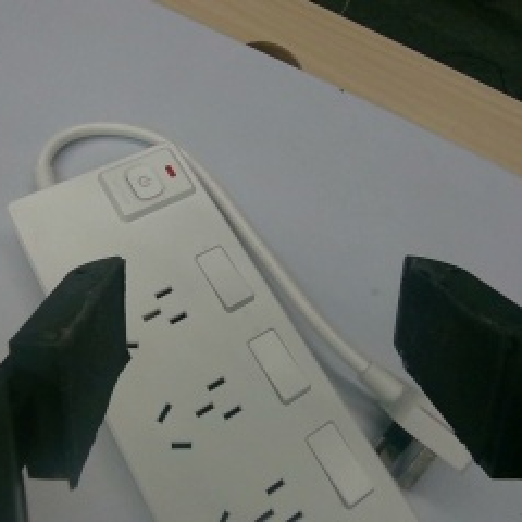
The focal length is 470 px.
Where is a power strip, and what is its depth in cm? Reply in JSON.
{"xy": [246, 449], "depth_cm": 18.1}
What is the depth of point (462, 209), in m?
0.274
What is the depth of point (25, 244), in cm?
20.2
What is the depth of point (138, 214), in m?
0.213
